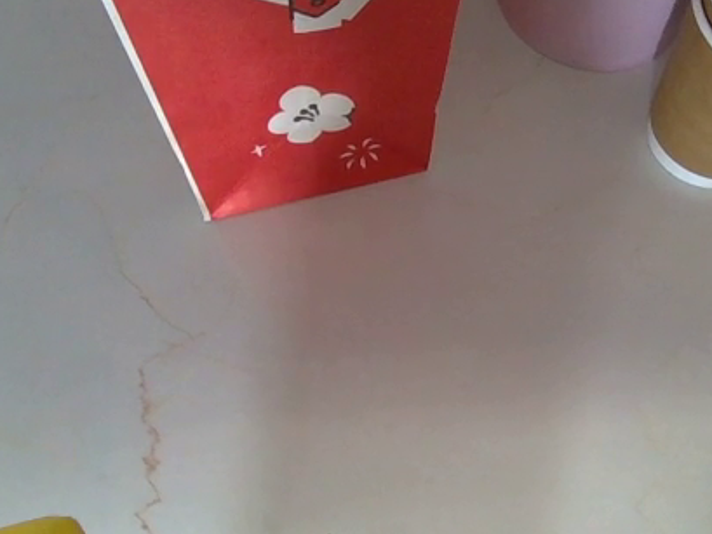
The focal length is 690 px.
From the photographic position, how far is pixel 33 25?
379 millimetres

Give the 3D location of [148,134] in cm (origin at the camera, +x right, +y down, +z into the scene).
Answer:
(-10.1, -6.5, 35.1)

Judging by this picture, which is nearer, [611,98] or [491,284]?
[491,284]

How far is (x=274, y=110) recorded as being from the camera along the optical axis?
27.1cm

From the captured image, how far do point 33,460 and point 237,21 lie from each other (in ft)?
0.644

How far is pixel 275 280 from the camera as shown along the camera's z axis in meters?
0.318

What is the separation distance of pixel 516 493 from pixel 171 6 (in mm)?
220

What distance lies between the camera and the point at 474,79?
35.9cm

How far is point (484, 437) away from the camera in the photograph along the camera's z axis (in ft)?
0.941

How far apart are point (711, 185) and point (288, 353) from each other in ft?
0.729

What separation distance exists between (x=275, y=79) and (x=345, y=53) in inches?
1.06

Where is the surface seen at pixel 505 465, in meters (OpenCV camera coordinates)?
(0.063, 0.084, 0.282)

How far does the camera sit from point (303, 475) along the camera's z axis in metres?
0.284

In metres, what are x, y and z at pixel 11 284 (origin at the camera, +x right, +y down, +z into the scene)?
(-0.154, 0.008, 0.322)

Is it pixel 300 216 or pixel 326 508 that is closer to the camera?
pixel 326 508

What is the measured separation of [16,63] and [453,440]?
0.290 meters

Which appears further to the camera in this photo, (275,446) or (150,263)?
(150,263)

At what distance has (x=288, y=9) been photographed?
0.727 ft

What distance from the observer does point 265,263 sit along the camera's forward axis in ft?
1.057

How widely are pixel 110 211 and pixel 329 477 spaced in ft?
0.533

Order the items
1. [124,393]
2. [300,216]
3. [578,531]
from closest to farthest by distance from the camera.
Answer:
[578,531] → [124,393] → [300,216]

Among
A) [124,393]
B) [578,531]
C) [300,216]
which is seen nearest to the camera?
[578,531]

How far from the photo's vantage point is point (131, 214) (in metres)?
0.334
